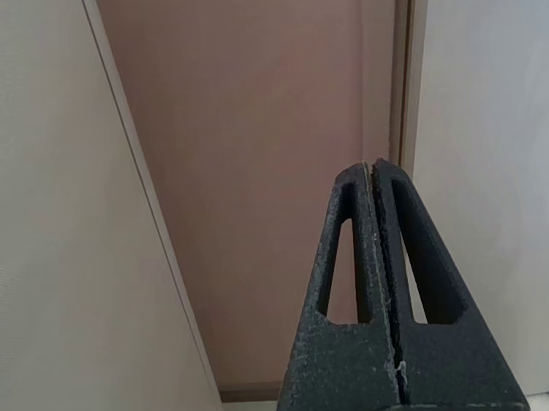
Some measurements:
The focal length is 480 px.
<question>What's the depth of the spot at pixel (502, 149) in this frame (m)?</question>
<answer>0.52m.</answer>
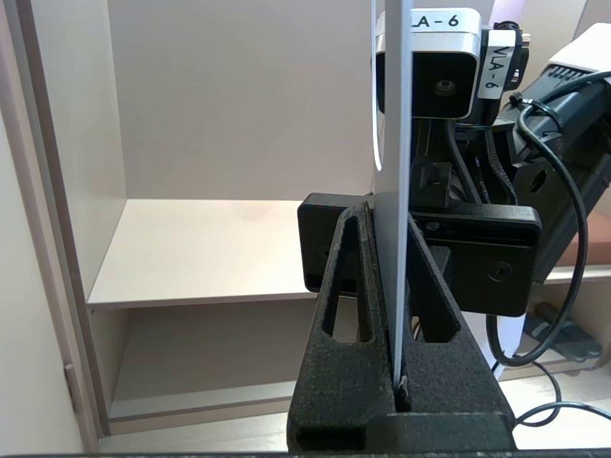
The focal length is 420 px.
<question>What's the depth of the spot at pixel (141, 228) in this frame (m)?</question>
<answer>1.16m.</answer>
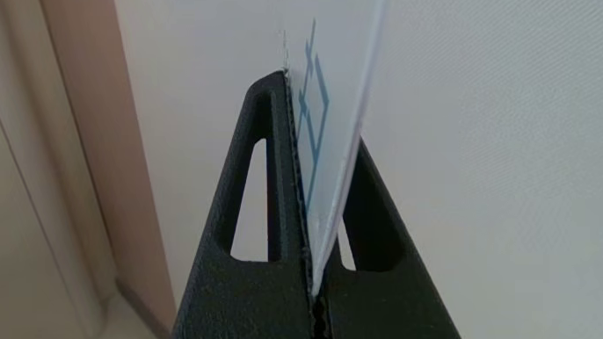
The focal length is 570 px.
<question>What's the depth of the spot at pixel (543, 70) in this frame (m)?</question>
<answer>0.22m.</answer>
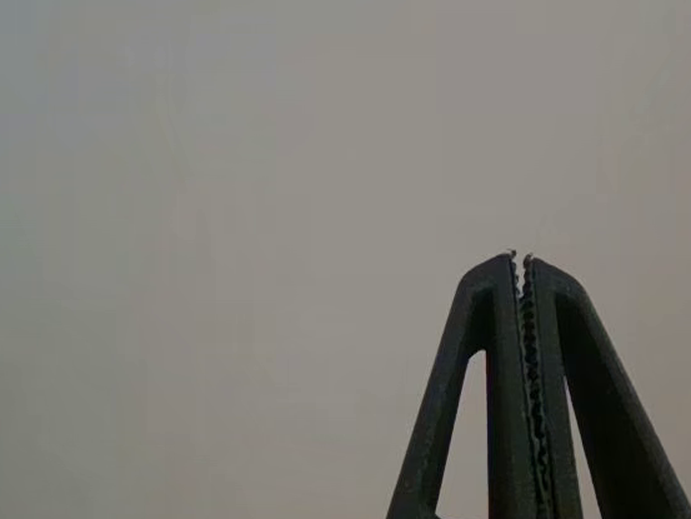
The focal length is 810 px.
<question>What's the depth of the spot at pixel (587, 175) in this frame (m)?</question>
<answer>0.38m.</answer>
